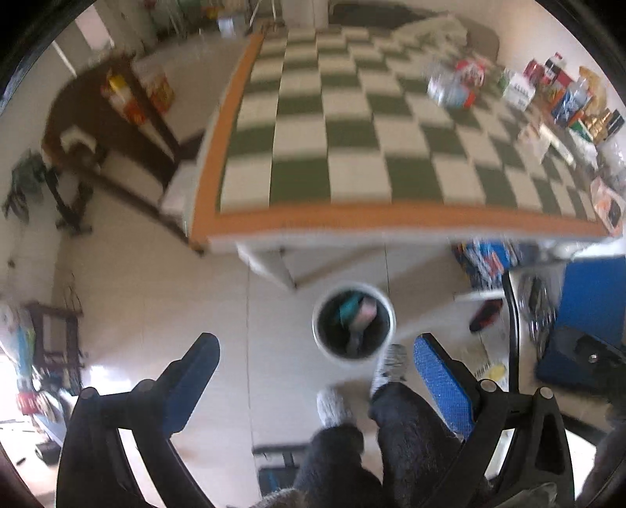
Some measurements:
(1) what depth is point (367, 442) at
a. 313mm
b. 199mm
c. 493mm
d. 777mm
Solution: d
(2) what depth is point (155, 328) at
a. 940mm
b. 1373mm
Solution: a
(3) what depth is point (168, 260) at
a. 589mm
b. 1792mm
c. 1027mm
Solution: c
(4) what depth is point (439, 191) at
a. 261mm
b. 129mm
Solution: a
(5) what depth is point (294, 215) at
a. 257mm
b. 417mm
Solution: a
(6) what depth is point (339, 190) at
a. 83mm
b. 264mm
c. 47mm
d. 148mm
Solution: b
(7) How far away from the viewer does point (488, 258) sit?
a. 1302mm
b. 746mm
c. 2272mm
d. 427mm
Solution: b
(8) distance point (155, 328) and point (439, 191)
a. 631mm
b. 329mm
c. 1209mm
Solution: c
